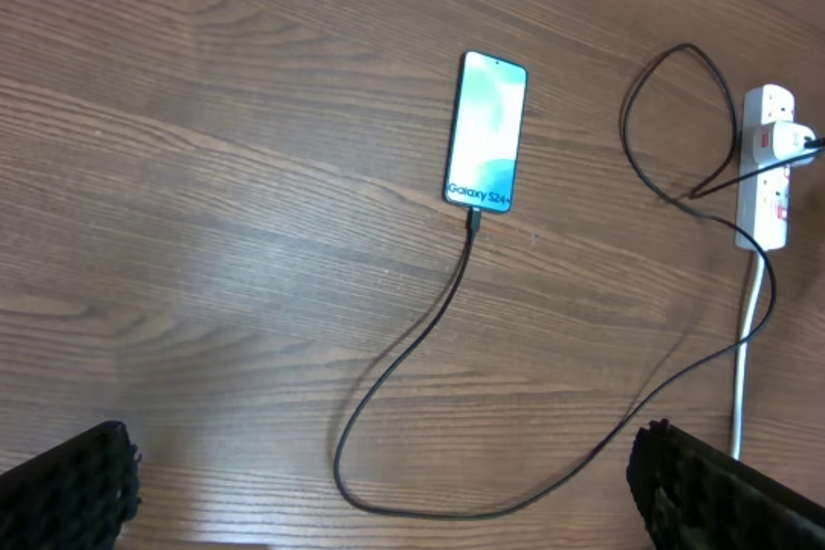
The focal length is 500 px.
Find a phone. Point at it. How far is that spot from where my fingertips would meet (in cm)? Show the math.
Where the fingertips would meet: pixel (369, 451), depth ≈ 9.5 cm
Phone: pixel (486, 132), depth ≈ 50.1 cm
Forward = object depth − fingertip depth = 50.1 − 9.5 = 40.6 cm
Right of the fingertips ≈ 11.4 cm
Down from the fingertips ≈ -17.9 cm
Total distance = √(forward² + right² + down²) = √(40.6² + 11.4² + (-17.9)²) = 45.8 cm
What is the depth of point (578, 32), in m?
0.550
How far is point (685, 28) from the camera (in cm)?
60.2
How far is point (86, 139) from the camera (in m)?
0.396
